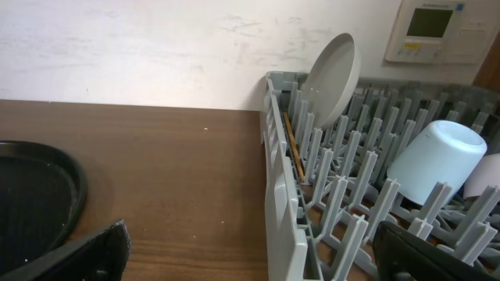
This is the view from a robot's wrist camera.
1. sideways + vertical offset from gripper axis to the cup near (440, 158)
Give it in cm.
right: 20.5 and down: 5.9
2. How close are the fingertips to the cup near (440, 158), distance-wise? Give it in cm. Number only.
27.0
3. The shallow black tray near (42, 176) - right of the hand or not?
No.
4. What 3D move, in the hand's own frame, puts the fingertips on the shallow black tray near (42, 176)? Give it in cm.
left: 29.9, down: 12.9 and forward: 23.4
